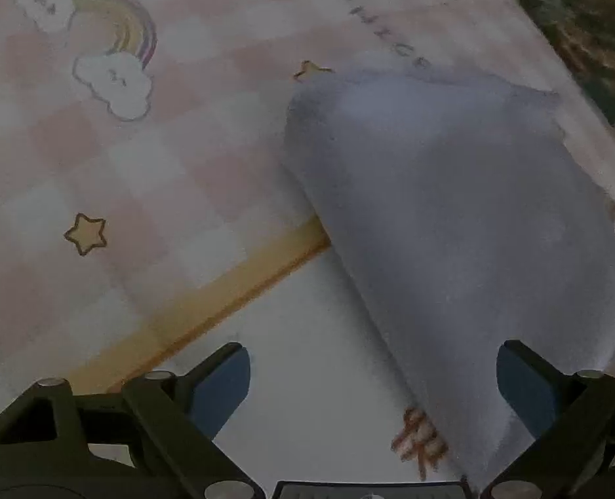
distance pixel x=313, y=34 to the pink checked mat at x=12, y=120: 16.7 centimetres
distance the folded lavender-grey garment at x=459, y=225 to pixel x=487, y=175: 4.1 centimetres
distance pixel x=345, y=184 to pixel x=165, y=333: 8.8 centimetres
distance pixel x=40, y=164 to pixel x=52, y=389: 11.0 centimetres
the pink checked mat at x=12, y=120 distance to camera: 16.7 centimetres
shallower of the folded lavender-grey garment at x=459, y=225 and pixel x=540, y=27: the folded lavender-grey garment at x=459, y=225
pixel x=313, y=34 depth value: 25.6 centimetres
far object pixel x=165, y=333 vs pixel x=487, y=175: pixel x=487, y=175
